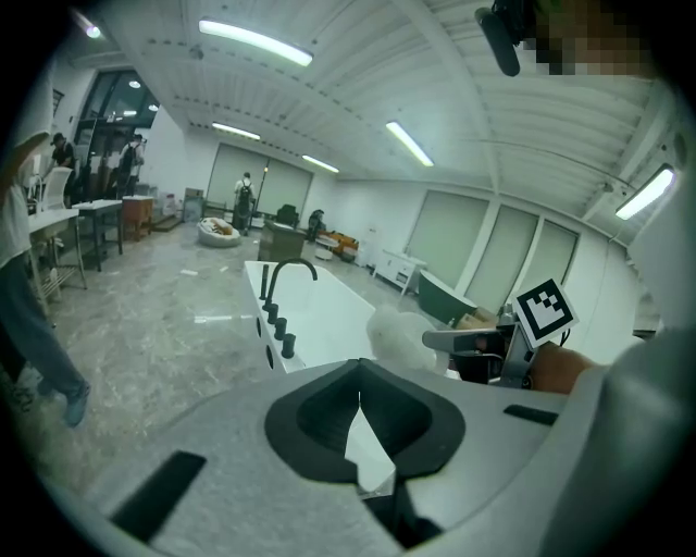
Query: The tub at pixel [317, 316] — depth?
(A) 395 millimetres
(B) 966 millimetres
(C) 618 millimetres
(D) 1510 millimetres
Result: (D)
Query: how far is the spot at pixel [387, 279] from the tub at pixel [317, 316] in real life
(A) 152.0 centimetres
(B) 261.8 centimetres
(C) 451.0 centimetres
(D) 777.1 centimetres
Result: (B)
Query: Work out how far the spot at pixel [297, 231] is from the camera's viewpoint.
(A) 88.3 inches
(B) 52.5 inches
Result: (A)
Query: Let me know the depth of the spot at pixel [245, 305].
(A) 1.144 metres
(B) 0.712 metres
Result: (A)
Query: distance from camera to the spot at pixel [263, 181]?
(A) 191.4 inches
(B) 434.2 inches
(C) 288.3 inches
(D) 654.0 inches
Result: (A)
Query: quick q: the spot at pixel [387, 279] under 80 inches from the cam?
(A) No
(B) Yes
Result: (A)
